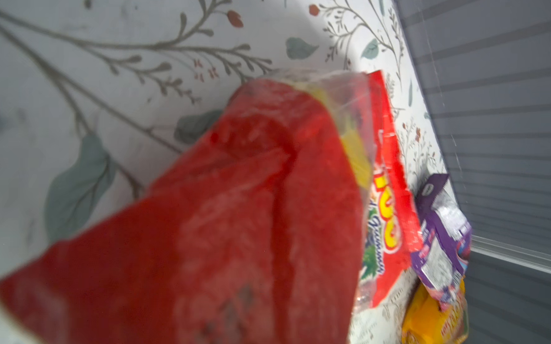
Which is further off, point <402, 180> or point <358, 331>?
That's point <358, 331>.
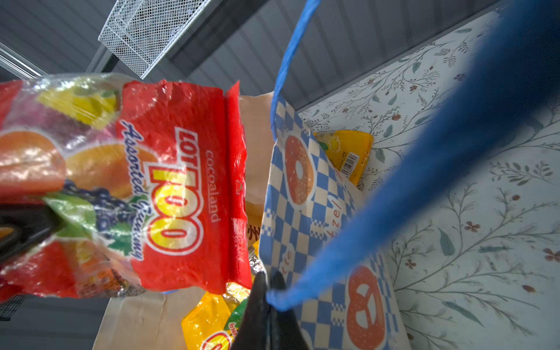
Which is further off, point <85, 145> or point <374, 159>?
That's point <374, 159>.
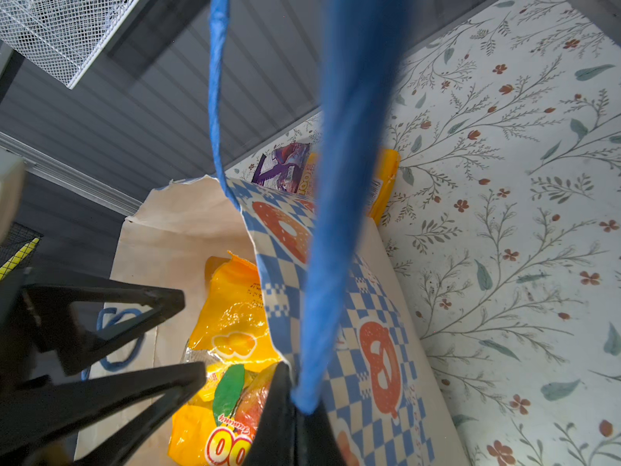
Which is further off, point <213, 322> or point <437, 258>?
That's point <437, 258>.
